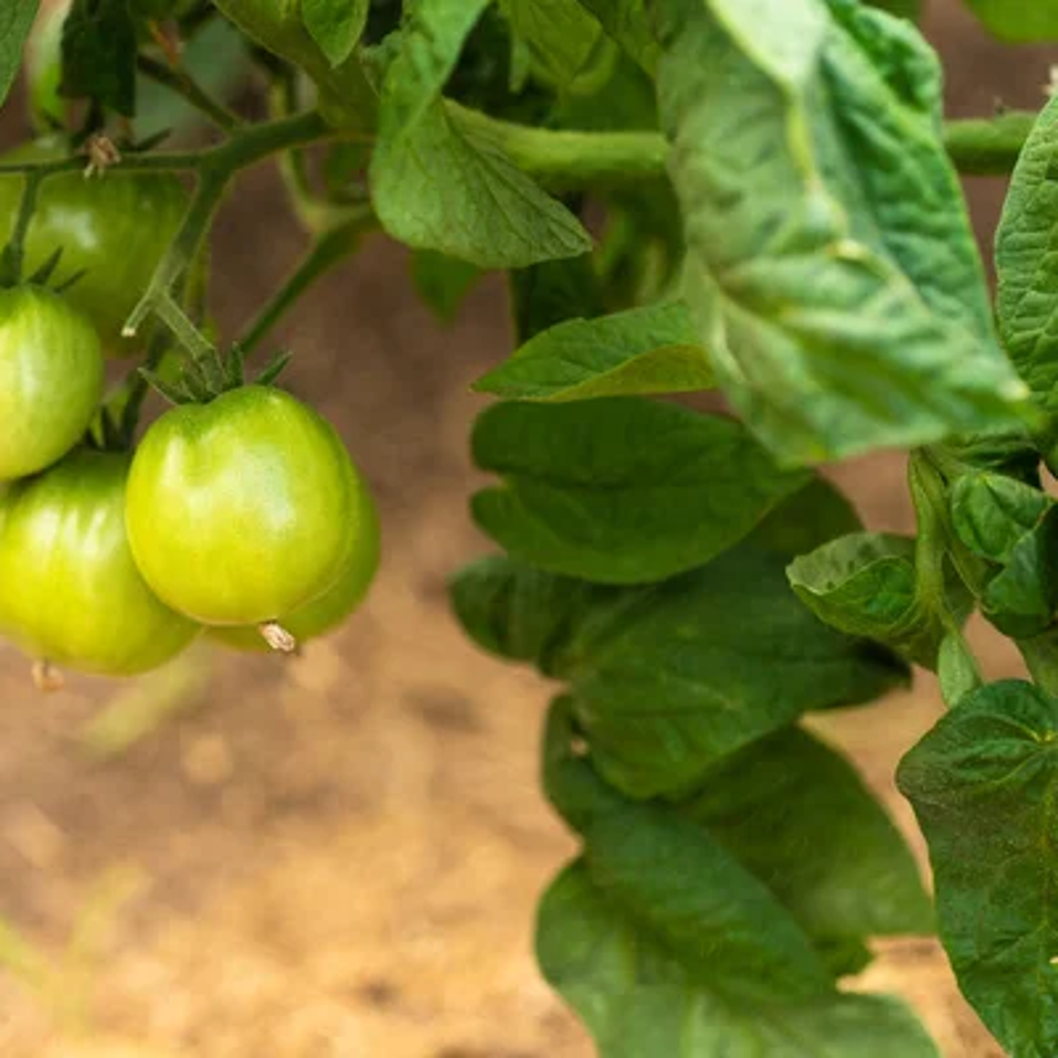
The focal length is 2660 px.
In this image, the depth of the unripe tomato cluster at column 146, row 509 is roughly 59 cm.
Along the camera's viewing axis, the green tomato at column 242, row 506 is 58 cm out.
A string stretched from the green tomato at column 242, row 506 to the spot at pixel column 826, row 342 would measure 17 cm.
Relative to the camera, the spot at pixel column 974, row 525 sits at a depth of 54 cm.
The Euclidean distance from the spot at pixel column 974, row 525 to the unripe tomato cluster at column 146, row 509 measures 18 cm.
